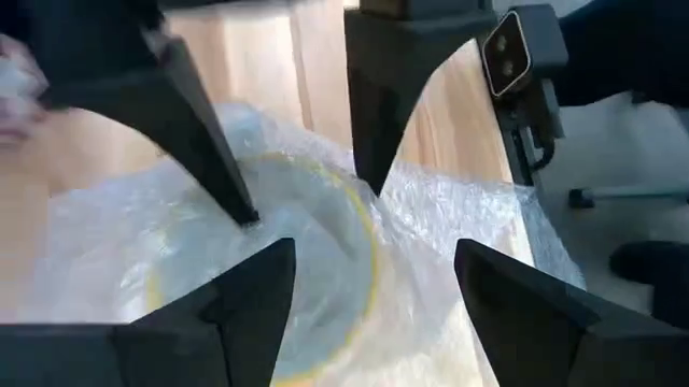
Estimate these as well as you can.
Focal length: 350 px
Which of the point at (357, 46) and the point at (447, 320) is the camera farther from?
the point at (447, 320)

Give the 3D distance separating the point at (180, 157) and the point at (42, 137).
22 cm

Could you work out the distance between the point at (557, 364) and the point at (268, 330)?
6 cm

